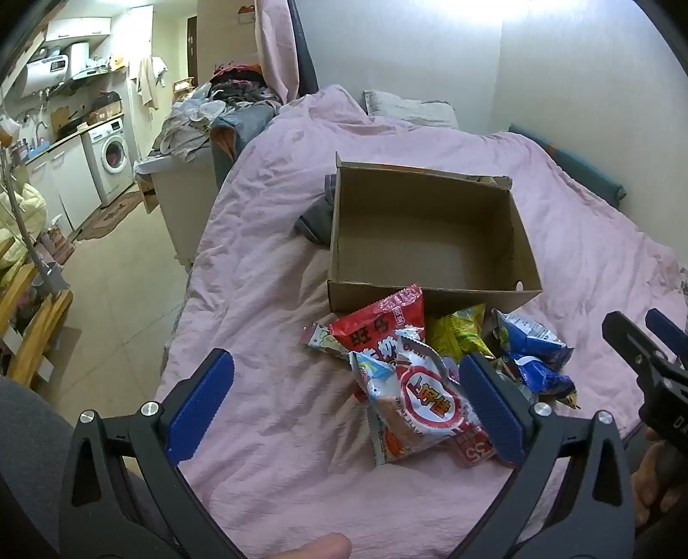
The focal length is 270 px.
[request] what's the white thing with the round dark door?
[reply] It's a front-loading washing machine.
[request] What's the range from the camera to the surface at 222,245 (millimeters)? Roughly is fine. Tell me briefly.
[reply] The surface at 222,245 sits about 406 millimetres away.
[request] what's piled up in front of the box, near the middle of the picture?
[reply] Colorful snack packets
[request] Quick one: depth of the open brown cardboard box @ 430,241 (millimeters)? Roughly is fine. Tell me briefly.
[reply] 422 millimetres from the camera.
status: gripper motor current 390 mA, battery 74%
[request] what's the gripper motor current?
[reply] 390 mA
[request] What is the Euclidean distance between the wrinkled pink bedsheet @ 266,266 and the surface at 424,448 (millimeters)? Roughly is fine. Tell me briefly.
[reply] Approximately 325 millimetres.
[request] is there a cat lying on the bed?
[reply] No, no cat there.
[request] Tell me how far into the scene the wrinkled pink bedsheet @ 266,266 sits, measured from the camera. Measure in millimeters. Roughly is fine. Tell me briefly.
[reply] Around 395 millimetres.
